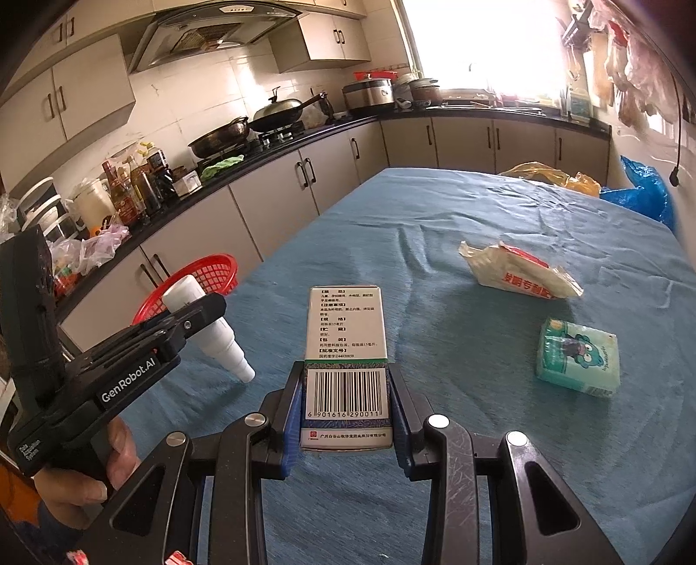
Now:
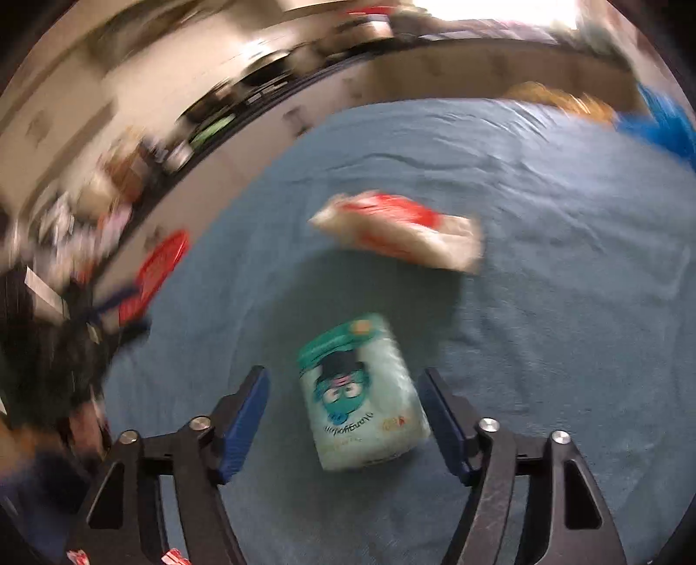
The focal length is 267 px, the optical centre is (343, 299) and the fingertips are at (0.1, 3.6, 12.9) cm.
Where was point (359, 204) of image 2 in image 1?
[506, 248]
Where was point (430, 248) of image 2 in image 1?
[561, 283]
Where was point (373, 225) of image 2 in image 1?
[519, 266]
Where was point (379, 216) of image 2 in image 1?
[522, 259]
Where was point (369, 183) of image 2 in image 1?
[464, 235]
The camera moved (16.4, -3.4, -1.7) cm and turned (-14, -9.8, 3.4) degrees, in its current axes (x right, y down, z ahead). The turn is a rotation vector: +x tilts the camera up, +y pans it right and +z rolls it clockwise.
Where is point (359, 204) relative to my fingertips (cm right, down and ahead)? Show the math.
Same point in image 1: (506, 248)
Lens distortion: too large to triangulate
Estimated depth ≈ 17.3 cm
Right of the camera ≈ 1.1 cm
Down from the camera ≈ -6.5 cm
From the fingertips = (right, down, depth) − fingertips = (1.1, -6.5, 17.3) − (0.1, 3.6, 12.9) = (1.0, -10.1, 4.4) cm
Between the fingers? no
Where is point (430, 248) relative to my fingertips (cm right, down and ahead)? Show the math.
Same point in image 1: (561, 283)
Lens distortion: too large to triangulate
Estimated depth ≈ 14.7 cm
Right of the camera ≈ 5.1 cm
Down from the camera ≈ -2.9 cm
From the fingertips = (right, down, depth) − fingertips = (5.1, -2.9, 14.7) − (0.1, 3.6, 12.9) = (5.0, -6.5, 1.8) cm
Between the fingers? no
